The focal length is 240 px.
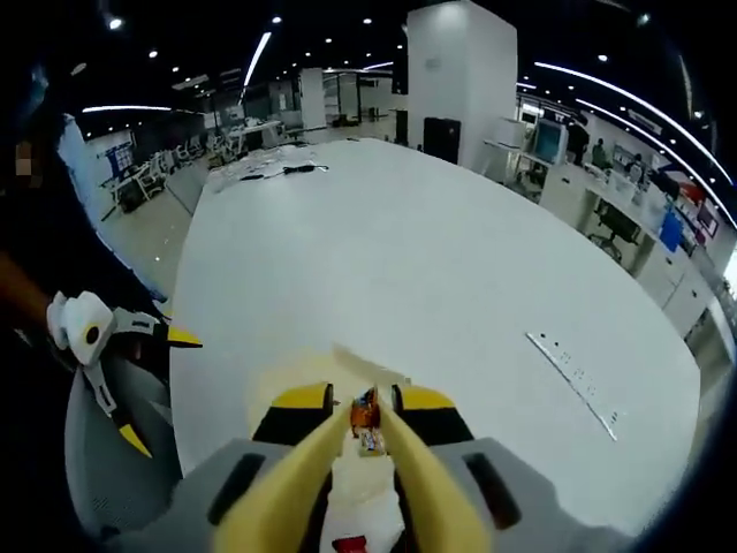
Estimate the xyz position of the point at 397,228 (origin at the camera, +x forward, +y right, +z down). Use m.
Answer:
(0.591, 0.080, -0.125)

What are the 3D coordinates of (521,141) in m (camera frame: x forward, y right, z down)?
(1.786, 1.577, -1.398)

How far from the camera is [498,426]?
0.241 metres

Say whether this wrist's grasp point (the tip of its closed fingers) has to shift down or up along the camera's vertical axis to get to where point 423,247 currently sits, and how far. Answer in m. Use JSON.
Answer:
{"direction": "up", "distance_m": 0.127}

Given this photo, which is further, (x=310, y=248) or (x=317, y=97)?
(x=317, y=97)

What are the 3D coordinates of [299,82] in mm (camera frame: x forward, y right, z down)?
(4589, -1702, -5112)

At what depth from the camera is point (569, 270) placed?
46.5 centimetres

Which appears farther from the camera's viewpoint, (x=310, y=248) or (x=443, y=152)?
(x=443, y=152)

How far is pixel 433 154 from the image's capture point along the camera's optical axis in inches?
94.51

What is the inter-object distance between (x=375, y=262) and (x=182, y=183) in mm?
984

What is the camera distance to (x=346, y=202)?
0.715m

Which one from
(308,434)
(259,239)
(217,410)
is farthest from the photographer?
(259,239)

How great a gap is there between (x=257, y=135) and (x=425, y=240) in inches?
214.35

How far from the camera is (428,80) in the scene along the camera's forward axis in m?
2.134

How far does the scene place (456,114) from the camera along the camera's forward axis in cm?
211.3

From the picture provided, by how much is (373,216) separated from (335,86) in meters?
6.670

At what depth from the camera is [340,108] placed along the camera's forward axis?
5.400 m

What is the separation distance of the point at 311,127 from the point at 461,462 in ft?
22.540

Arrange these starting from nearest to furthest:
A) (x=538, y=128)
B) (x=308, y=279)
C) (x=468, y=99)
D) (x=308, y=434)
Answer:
1. (x=308, y=434)
2. (x=308, y=279)
3. (x=538, y=128)
4. (x=468, y=99)

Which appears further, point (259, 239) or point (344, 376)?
point (259, 239)

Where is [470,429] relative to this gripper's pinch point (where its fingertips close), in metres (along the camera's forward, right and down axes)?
(0.119, 0.123, 0.137)

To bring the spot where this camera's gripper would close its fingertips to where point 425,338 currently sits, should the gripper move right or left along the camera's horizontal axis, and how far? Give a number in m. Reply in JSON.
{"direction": "right", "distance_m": 0.081}

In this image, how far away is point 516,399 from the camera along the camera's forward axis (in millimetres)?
266

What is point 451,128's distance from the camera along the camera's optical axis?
2113mm

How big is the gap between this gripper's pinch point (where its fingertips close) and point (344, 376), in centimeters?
19.9

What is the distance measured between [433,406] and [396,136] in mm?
3808

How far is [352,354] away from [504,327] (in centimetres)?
26.3
